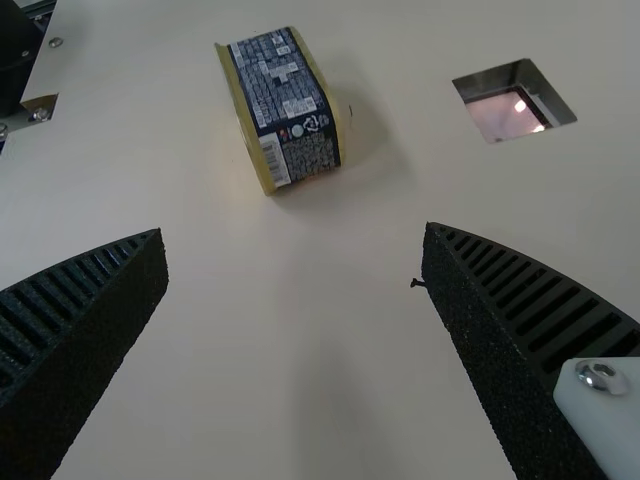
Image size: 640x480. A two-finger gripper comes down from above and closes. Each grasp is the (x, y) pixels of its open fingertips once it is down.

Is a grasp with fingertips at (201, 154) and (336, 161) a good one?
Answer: No

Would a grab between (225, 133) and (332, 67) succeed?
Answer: Yes

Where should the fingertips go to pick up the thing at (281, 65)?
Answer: [[228, 132], [341, 90]]

